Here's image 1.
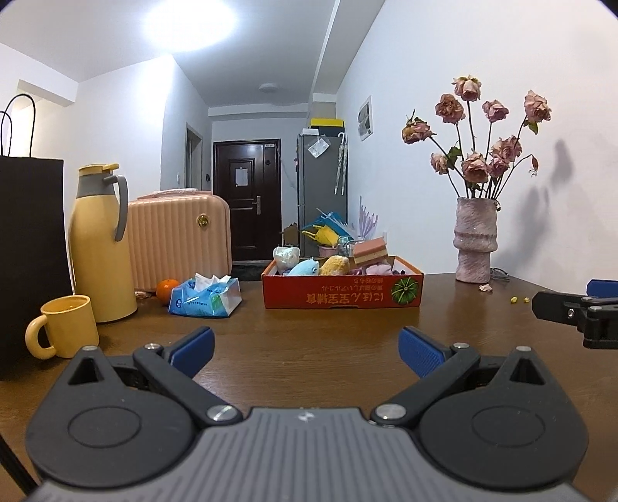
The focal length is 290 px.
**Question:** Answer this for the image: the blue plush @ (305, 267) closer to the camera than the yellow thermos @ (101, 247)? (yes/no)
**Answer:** no

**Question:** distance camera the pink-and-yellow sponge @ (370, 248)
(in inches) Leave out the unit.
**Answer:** 23

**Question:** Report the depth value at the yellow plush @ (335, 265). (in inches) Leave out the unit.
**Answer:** 25

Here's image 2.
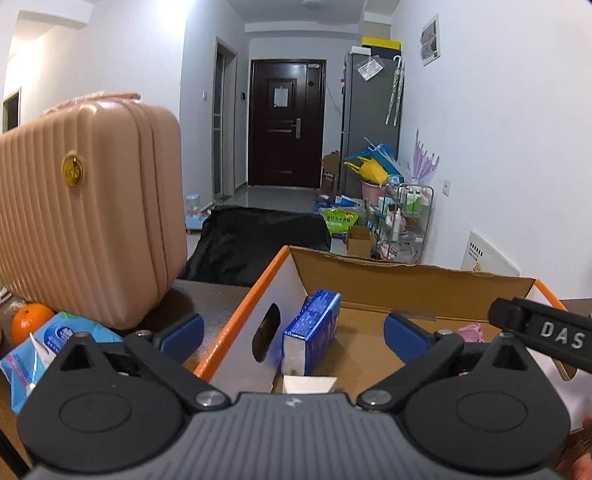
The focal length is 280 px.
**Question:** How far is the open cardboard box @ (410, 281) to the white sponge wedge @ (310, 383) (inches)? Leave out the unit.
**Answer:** 7

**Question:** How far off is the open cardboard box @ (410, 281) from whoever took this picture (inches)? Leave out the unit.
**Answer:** 12

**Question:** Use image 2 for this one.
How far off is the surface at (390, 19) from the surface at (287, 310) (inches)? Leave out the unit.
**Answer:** 144

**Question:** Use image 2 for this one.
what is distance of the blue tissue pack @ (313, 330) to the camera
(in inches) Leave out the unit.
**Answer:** 8

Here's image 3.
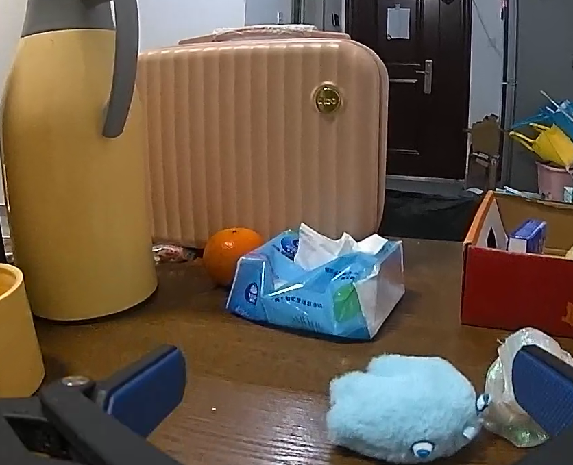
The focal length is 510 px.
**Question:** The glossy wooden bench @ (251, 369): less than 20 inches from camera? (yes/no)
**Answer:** yes

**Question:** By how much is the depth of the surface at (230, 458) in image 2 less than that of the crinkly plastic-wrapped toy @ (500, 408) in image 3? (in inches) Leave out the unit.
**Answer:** 9

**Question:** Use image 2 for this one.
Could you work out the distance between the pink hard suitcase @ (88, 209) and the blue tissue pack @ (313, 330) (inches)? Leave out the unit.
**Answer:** 8

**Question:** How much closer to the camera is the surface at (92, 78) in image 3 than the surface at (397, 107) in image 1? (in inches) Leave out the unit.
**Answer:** 50

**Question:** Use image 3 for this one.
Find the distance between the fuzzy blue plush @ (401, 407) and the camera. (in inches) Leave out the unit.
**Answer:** 10

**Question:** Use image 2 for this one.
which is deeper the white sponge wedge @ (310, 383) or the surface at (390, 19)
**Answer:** surface at (390, 19)

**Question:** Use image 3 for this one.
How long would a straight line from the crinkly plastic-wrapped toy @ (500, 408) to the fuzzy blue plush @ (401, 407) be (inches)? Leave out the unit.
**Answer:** 2

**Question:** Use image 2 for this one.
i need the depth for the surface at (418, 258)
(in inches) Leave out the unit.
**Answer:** 72

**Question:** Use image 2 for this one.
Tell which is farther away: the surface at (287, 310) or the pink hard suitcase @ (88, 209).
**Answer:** surface at (287, 310)

